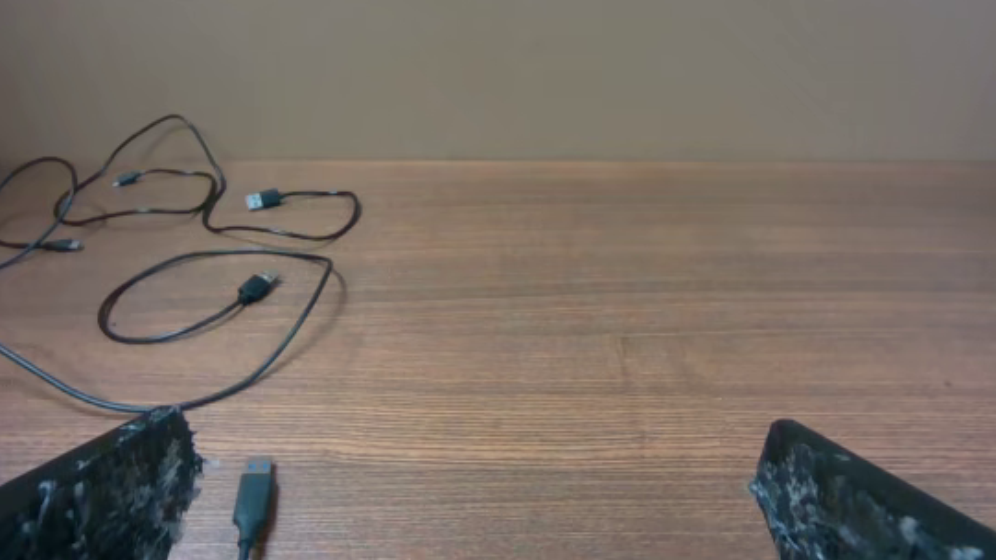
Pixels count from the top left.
What's the approach distance from the fingertips to the plug at <256, 288>? 29.0cm.
side-to-side offset of the plug at <256, 288> from fingertips 16.2cm left.
